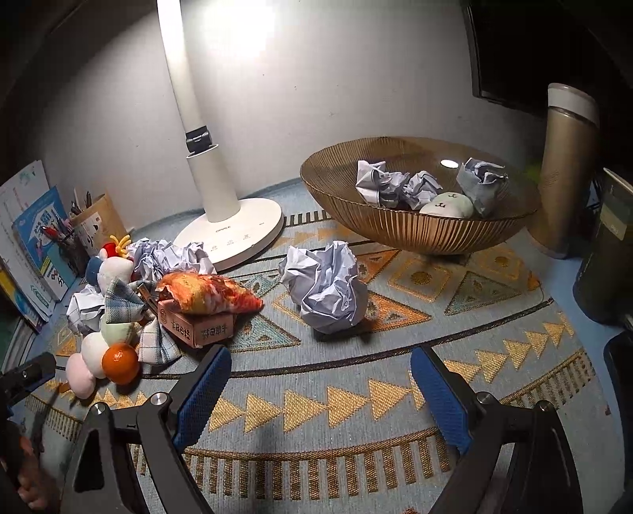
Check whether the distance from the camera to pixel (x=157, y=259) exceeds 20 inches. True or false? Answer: False
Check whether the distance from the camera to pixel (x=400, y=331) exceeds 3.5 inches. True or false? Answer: True
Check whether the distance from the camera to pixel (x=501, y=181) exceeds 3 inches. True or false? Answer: True
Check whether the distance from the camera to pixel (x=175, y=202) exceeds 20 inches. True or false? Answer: False
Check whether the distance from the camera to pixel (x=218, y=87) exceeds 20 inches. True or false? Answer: False
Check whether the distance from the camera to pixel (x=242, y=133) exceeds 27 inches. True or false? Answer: False
